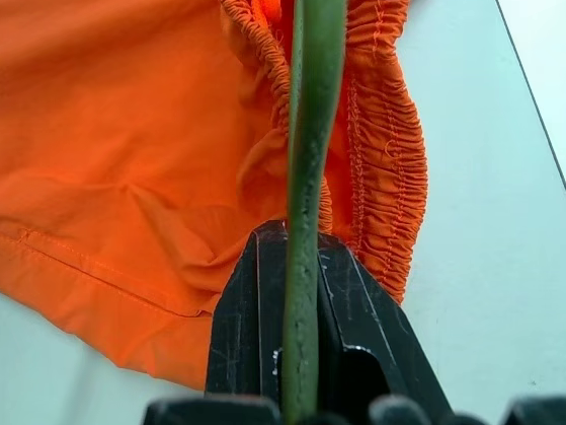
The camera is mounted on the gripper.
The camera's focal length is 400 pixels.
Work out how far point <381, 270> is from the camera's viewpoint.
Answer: 10.7 cm, roughly.
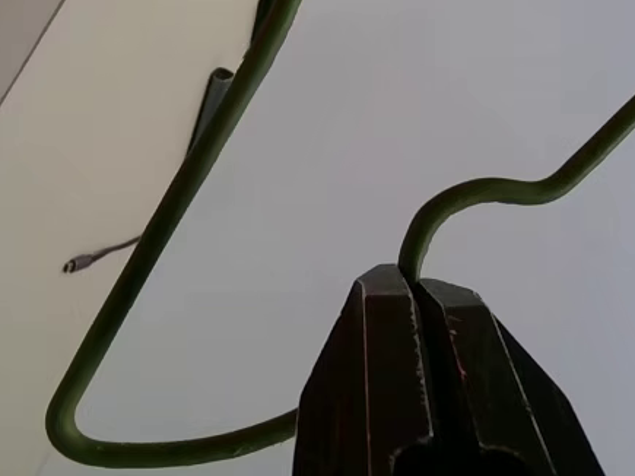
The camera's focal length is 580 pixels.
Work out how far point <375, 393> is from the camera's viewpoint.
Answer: 6.3 cm, roughly.
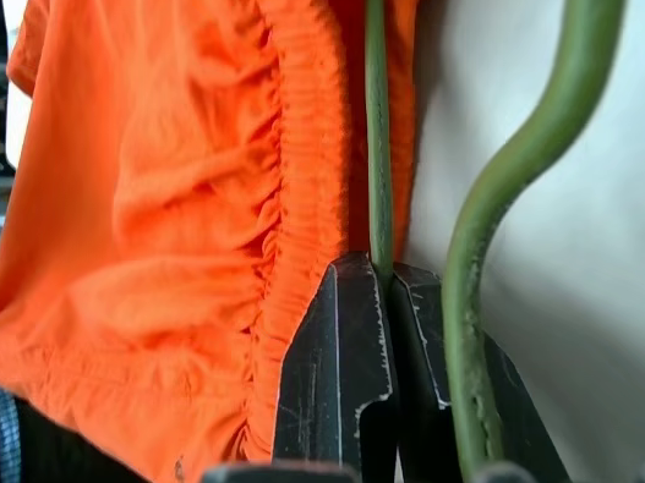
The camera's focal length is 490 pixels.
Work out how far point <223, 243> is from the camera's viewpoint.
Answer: 11.8 cm, roughly.
